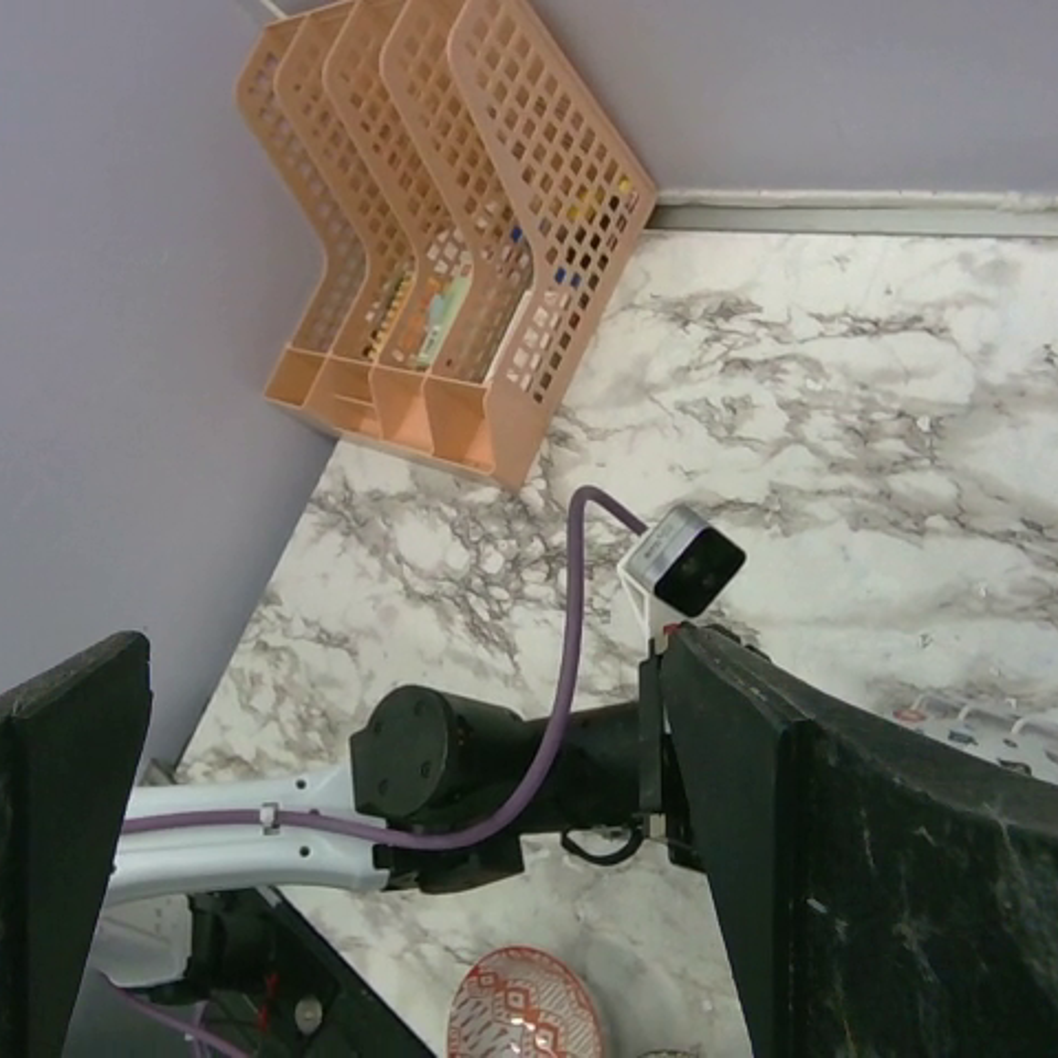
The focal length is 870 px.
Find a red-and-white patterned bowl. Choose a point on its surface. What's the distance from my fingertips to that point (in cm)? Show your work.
Where the fingertips would meet: pixel (407, 639), depth: about 14.9 cm
Red-and-white patterned bowl: pixel (519, 1003), depth: about 59.6 cm
Forward = object depth - fingertip depth = 59.6 - 14.9 = 44.7 cm
Right of the fingertips: about 5.7 cm
Down from the fingertips: about 30.7 cm
Distance = sqrt(forward^2 + right^2 + down^2) = sqrt(44.7^2 + 5.7^2 + 30.7^2) = 54.5 cm
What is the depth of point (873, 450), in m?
0.600
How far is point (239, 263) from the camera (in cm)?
90.1
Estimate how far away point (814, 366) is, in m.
0.651
